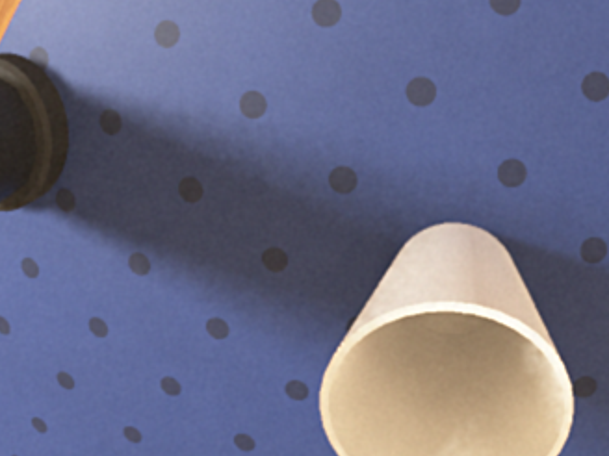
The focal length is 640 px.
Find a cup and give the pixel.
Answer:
[448,377]

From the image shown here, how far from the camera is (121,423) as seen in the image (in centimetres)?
40.8

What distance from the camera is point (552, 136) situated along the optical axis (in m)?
0.282

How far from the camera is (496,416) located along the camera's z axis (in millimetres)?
256

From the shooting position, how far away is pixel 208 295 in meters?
0.355

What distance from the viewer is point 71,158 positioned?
0.347 metres

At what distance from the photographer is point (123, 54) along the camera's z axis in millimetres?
319

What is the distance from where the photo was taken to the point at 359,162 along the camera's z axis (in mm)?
309

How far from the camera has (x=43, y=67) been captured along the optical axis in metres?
0.332
